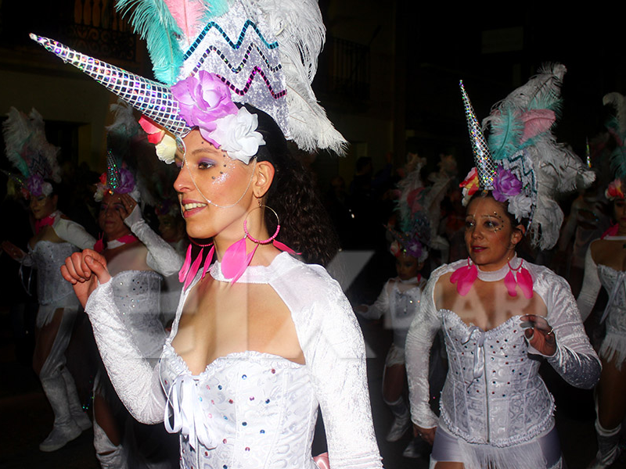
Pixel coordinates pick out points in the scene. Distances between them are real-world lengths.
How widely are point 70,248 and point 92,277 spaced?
3806 millimetres

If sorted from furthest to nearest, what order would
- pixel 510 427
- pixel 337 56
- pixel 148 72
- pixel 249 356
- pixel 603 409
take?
pixel 337 56, pixel 148 72, pixel 603 409, pixel 510 427, pixel 249 356

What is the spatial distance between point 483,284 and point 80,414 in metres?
4.00

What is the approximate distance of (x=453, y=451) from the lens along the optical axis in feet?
10.3

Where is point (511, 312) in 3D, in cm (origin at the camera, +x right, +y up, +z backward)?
(101, -40, -318)

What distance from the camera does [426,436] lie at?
339cm

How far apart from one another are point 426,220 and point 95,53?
26.3ft

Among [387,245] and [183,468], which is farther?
[387,245]

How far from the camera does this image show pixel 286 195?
2.14 m

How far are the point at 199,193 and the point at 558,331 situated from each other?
2068mm

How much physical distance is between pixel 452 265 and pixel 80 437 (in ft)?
12.3

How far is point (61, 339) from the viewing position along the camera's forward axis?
17.3ft

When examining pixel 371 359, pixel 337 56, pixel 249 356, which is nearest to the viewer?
pixel 249 356

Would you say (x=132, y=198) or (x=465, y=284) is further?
(x=132, y=198)

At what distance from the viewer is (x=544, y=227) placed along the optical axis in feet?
11.4

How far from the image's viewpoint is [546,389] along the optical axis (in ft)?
10.6

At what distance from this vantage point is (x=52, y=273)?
17.9 ft

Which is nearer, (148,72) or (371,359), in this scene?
(371,359)

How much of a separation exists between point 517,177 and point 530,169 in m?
0.10

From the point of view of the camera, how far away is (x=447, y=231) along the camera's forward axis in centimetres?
929

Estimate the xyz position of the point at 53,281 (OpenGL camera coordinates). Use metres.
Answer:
(-2.28, -0.42, -5.45)

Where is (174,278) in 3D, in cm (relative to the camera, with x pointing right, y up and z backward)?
(-111, -35, -497)

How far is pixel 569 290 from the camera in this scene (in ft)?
10.5
